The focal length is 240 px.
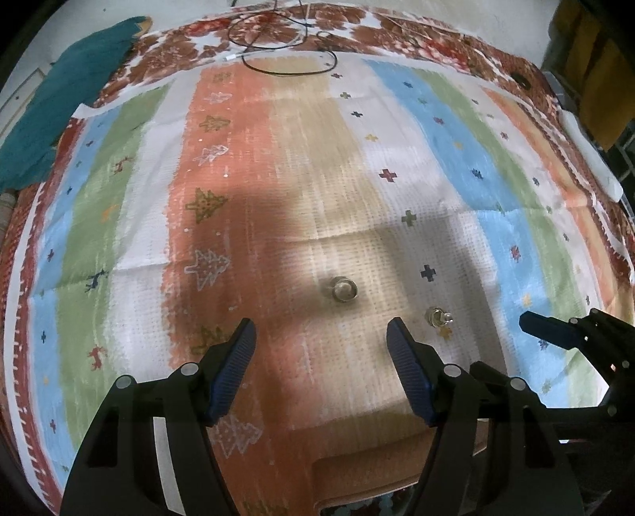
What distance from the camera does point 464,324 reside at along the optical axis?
19.3 cm

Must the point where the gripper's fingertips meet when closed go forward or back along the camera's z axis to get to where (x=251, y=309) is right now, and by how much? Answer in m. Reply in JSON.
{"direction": "forward", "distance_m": 0.054}

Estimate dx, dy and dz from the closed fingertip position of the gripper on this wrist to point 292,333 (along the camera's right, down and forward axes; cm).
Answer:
(-2.2, 2.0, 5.0)

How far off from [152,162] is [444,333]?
0.369m

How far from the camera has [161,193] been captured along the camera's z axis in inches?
8.36

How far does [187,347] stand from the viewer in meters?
0.164

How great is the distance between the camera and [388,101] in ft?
1.014

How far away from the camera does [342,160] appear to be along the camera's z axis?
249 millimetres

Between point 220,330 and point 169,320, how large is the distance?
0.046 metres

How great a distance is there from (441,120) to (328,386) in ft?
1.300

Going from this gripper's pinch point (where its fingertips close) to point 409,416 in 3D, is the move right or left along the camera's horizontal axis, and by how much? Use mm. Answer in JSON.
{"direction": "right", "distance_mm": 73}

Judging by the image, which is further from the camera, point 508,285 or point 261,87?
point 261,87

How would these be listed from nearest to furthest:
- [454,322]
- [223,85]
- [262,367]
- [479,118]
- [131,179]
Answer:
[262,367] < [454,322] < [131,179] < [223,85] < [479,118]

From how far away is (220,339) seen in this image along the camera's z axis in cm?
17.2

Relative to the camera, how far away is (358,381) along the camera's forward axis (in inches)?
6.75

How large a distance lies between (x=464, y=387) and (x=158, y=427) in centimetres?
21.5

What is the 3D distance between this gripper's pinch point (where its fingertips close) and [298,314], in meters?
0.060

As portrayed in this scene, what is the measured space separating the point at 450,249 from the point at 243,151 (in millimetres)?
244

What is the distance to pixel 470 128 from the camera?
31.7 cm

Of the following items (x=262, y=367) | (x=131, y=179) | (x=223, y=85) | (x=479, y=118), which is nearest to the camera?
(x=262, y=367)

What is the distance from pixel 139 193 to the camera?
21.2 cm

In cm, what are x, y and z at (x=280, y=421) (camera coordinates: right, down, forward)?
(-3.1, 11.8, 15.1)

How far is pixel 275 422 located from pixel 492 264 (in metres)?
0.253

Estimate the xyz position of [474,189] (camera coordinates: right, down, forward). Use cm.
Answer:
(19.2, -9.2, 25.4)

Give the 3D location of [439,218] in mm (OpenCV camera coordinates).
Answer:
(121, -45, 229)

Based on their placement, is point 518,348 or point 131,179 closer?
point 518,348

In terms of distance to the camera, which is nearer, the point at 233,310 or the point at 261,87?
the point at 233,310
